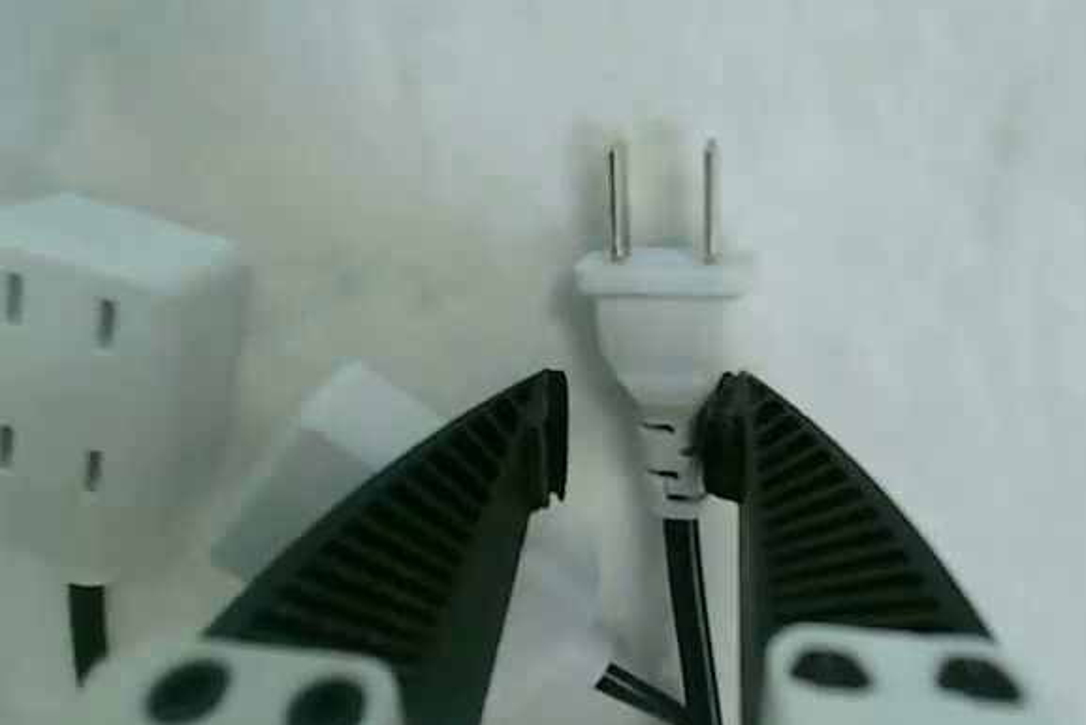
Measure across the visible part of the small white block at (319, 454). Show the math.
Actual size ~ 3.8 cm
Endpoints: (225, 531), (399, 390)
Size in pixels = sqrt((399 - 225)**2 + (531 - 390)**2) = 224 px
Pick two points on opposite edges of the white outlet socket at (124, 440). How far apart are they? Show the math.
Actual size ~ 5.8 cm
Endpoints: (124, 208), (124, 571)
Size in pixels = 571 - 208 = 363 px
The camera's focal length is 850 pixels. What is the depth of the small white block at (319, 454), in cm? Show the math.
Depth = focal length * actual size / size in pixels = 850 * 3.8 / 224 = 14.4 cm
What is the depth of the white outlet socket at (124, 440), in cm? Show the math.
Depth = focal length * actual size / size in pixels = 850 * 5.8 / 363 = 13.6 cm
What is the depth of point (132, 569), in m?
0.142
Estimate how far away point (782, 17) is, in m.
0.117
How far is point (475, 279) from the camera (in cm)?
12.9
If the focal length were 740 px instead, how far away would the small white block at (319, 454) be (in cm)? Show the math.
Depth = focal length * actual size / size in pixels = 740 * 3.8 / 224 = 12.6 cm
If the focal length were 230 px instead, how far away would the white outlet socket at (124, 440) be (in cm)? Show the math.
Depth = focal length * actual size / size in pixels = 230 * 5.8 / 363 = 3.7 cm
